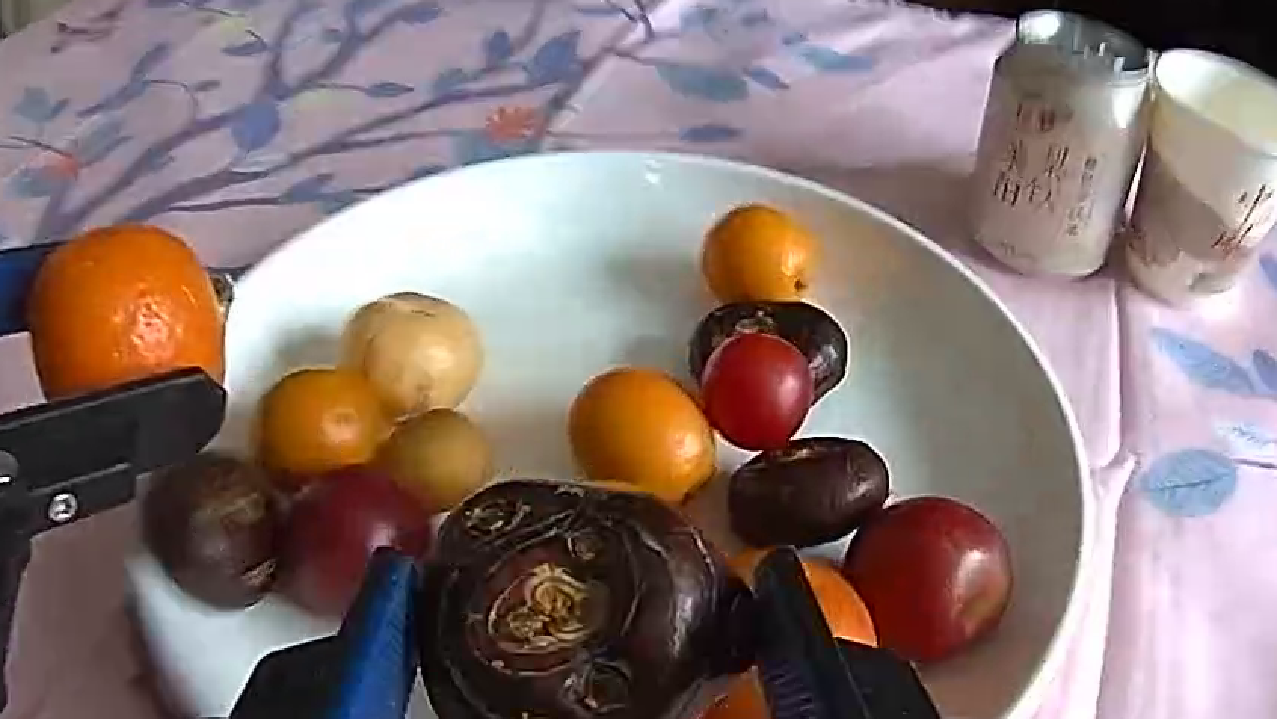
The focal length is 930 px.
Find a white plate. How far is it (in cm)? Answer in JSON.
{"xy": [569, 257], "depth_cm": 32.8}
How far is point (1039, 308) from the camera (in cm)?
32.2
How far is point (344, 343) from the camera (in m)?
0.260
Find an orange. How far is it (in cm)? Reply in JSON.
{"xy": [126, 305], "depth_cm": 15.0}
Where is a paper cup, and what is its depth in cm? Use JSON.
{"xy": [1232, 135], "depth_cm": 26.2}
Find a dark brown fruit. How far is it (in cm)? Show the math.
Location: (812, 490)
Opposite edges: (728, 491), (888, 491)
Span in pixels = 888 - 728 = 160 px
Real span: about 4.1 cm
Depth = focal length * real span / span in pixels = 930 * 4.1 / 160 = 23.8 cm
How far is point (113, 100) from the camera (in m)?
0.469
